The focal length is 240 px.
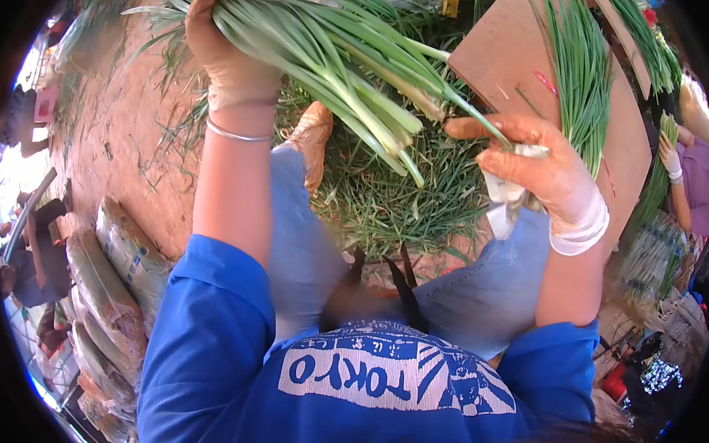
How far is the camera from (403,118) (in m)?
0.140

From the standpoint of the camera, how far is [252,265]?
0.227 m

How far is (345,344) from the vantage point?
0.205m

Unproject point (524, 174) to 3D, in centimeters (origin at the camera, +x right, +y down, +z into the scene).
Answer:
(11.1, -3.0, 12.8)

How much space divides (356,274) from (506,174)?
12.55 inches

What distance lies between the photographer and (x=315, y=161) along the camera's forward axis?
2.132 ft

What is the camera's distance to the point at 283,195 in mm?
300

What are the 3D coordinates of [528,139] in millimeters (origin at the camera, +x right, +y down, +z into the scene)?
(126, -58, 135)

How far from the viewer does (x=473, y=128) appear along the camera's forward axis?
15.9 centimetres

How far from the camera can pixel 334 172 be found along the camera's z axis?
2.365ft

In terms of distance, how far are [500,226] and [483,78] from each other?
23.2 cm

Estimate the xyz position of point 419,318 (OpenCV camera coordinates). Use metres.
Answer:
(0.094, 0.144, 0.327)

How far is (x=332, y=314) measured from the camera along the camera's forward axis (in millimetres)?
346

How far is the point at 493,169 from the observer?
0.140 m
